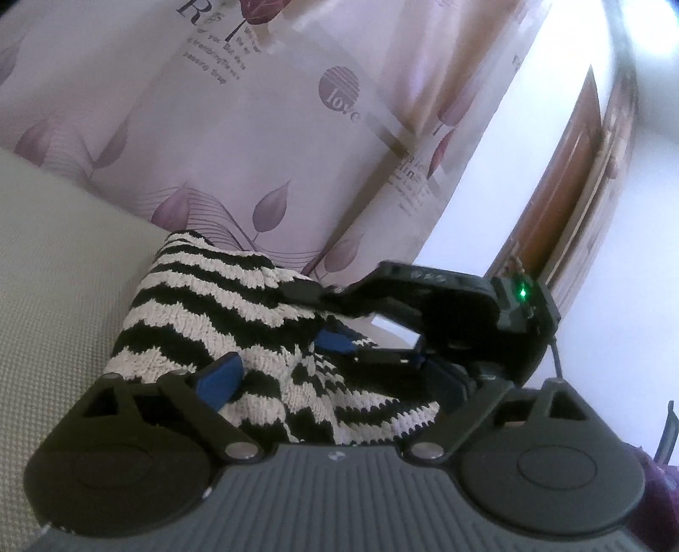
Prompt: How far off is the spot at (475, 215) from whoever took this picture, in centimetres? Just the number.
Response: 83.2

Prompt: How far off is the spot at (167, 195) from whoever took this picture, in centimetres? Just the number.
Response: 40.1

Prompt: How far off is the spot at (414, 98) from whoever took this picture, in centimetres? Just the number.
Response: 52.6

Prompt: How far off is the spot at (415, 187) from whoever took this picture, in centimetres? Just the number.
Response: 56.6

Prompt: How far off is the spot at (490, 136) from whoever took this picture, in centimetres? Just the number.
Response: 71.1

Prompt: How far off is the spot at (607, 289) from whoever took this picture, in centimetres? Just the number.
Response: 121.4

